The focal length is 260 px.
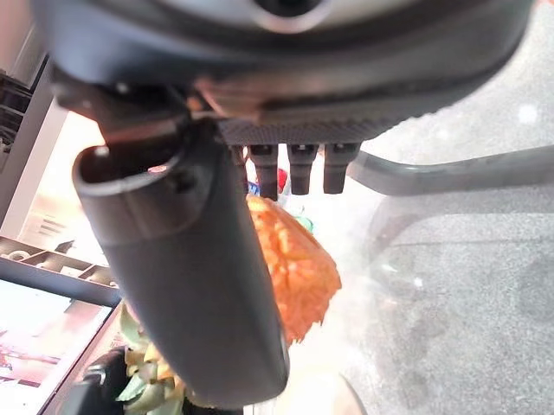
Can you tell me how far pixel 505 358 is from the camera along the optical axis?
0.403 meters

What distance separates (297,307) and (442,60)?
96mm

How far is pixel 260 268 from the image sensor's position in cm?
6.8

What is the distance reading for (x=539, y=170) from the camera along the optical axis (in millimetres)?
441

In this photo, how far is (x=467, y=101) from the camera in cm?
63.4

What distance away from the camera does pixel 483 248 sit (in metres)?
0.491

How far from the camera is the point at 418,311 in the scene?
1.845 feet

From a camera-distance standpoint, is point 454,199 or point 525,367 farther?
point 454,199

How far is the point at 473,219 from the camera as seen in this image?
1.747ft

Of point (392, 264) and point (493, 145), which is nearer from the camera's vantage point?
point (493, 145)

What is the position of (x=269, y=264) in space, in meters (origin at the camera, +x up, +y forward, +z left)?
(-0.020, 0.110, 0.003)

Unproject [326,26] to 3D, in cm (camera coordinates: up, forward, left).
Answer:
(2.9, 4.0, -0.8)

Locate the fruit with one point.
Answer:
[294,269]

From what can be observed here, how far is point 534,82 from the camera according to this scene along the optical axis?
0.506 metres

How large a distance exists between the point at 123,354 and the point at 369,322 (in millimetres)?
626

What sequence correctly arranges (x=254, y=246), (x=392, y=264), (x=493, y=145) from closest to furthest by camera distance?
(x=254, y=246), (x=493, y=145), (x=392, y=264)

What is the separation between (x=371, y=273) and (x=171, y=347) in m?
0.740
